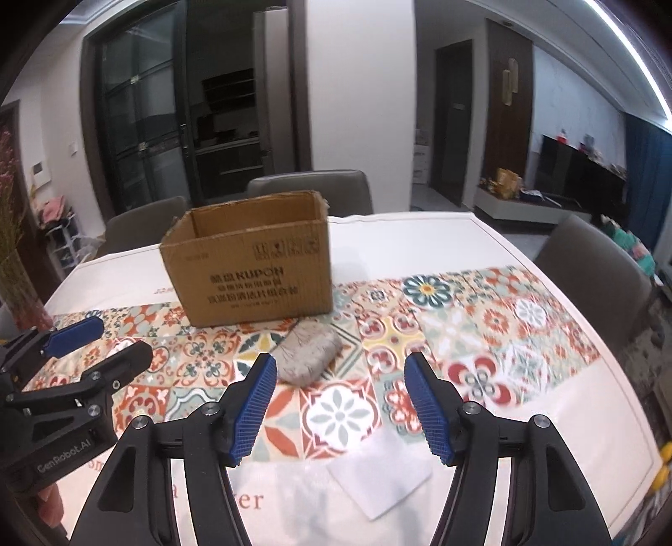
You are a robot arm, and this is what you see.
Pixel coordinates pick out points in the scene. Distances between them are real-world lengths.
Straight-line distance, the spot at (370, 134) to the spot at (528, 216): 6.4 ft.
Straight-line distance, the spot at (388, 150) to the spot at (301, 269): 4.2 ft.
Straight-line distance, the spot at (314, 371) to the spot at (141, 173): 6.0 ft.
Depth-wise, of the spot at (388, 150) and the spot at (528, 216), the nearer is the spot at (388, 150).
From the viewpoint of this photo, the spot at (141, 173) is 4.0 ft away.
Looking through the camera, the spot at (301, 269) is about 1.1 ft away.
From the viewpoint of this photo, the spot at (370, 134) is 4.1 ft away.
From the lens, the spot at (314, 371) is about 0.9 ft away.
